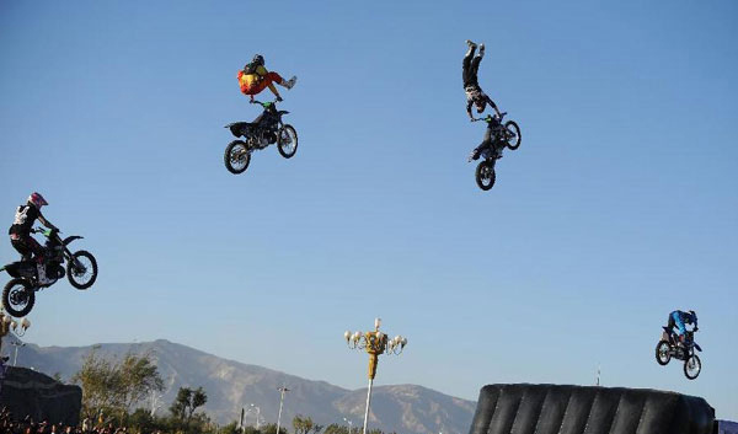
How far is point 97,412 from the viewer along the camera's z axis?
3076 inches

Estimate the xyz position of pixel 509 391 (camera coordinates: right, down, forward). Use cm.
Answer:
(134, 167, 825)

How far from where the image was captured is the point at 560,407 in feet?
25.0

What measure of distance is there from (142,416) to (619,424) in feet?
250

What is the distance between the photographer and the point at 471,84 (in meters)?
19.1

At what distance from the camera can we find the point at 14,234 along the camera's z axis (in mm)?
16484

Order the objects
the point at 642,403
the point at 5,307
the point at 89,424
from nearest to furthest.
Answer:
1. the point at 642,403
2. the point at 5,307
3. the point at 89,424

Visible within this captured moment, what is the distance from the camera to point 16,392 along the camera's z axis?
5475 centimetres

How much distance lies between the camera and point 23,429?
32469mm

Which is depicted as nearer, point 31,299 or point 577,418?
point 577,418

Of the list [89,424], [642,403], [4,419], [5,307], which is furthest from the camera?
[89,424]

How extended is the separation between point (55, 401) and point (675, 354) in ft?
137

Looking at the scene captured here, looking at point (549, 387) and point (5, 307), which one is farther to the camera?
point (5, 307)

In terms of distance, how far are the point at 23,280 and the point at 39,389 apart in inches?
1691

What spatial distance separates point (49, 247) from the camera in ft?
56.2

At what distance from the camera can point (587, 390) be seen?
24.5 feet

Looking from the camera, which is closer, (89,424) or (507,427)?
(507,427)

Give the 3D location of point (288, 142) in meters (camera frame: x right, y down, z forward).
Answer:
(-1.94, -1.81, 20.88)

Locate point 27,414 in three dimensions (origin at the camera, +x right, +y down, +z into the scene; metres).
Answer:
(-21.36, 12.39, 54.12)

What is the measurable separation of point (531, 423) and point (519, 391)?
1.35ft

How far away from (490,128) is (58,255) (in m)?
10.4

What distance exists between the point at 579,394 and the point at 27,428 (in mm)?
27826

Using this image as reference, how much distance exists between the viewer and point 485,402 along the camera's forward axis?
332 inches
